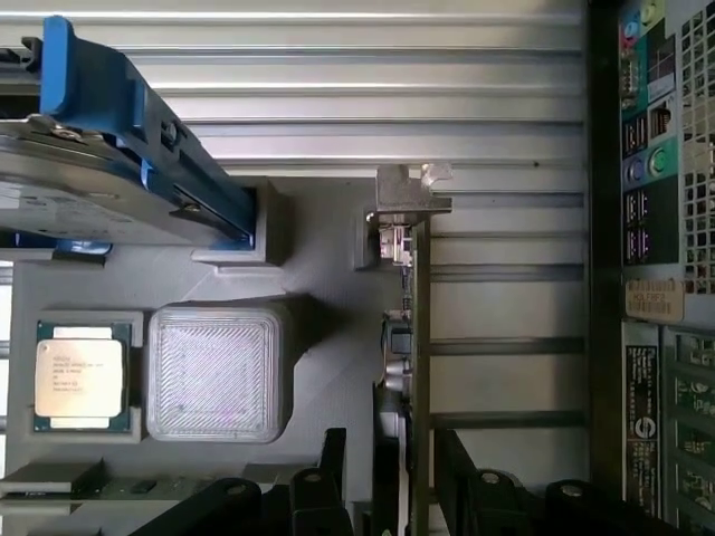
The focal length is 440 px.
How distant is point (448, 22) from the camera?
0.797 ft

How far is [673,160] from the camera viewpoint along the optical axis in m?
0.185

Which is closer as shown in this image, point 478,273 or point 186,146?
point 186,146

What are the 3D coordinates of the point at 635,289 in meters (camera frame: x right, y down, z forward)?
(0.133, 0.008, 0.207)

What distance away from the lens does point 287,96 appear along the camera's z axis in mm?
241

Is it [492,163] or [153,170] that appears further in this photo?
[492,163]

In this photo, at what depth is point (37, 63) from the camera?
0.081m

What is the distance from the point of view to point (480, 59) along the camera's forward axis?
0.796ft

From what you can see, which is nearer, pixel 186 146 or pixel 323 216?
pixel 186 146

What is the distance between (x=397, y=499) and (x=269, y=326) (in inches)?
3.92

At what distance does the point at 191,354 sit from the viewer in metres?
0.089

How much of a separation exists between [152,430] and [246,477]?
14.3 centimetres

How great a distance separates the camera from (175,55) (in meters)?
0.241

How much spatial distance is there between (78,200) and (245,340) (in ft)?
0.262

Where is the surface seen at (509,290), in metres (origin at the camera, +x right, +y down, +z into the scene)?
(0.083, 0.010, 0.238)

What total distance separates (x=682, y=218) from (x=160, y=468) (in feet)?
0.886

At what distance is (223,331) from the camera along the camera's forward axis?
3.51 inches
